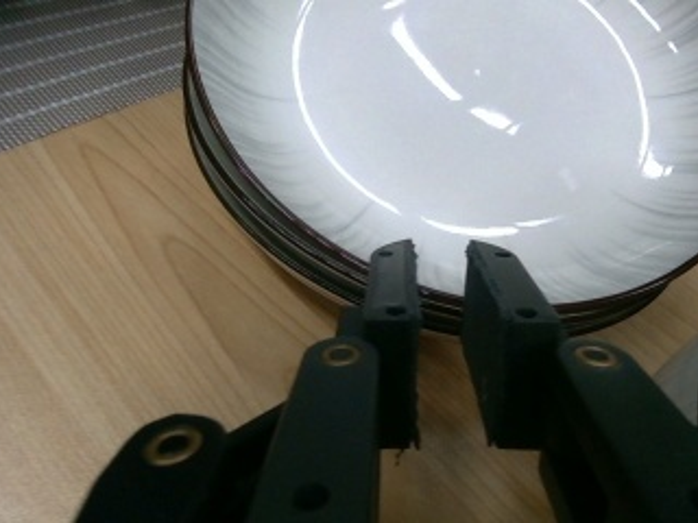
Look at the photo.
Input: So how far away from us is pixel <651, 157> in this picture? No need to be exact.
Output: It's about 6 inches away.
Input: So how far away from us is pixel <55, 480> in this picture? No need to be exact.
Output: It's about 5 inches away.
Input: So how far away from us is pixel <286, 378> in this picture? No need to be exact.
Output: It's about 5 inches away.
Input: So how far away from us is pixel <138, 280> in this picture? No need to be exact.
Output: It's about 6 inches away.
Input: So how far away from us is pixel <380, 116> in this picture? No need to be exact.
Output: It's about 7 inches away.
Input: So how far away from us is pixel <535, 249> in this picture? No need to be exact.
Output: It's about 6 inches away.
